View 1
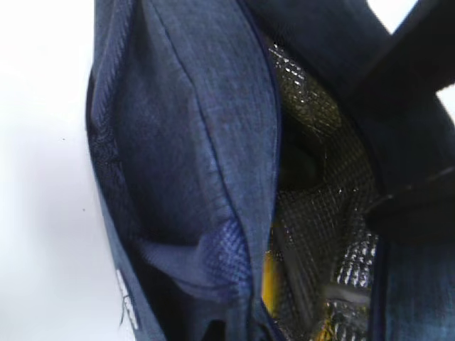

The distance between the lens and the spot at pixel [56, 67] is 37 cm.
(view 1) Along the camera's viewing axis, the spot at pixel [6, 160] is 33 cm out.
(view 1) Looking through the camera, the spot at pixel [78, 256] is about 30 cm away.
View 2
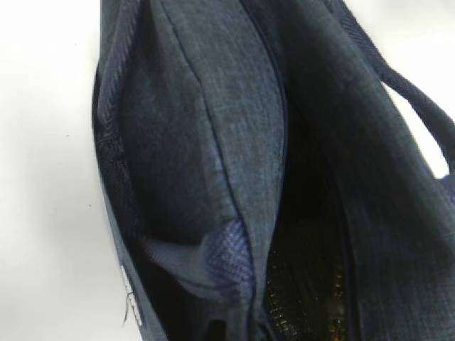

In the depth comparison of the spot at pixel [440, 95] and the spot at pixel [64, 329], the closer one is the spot at pixel [64, 329].
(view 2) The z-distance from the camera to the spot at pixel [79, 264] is 30 cm.
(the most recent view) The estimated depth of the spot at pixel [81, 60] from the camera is 38 cm.
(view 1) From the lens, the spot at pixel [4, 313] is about 28 cm away.
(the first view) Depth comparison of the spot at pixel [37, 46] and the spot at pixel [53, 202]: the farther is the spot at pixel [37, 46].
